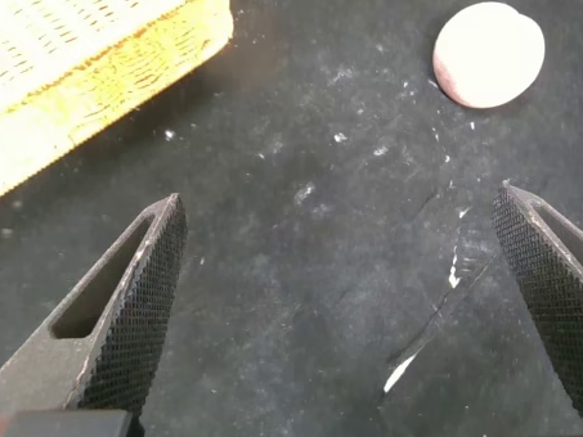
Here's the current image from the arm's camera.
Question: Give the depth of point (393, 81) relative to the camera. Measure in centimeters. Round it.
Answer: 29

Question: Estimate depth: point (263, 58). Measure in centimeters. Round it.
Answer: 28

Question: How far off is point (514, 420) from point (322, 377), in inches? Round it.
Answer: 5

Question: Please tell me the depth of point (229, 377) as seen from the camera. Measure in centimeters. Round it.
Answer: 23

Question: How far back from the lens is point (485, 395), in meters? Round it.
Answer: 0.25

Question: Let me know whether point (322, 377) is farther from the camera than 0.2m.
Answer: Yes

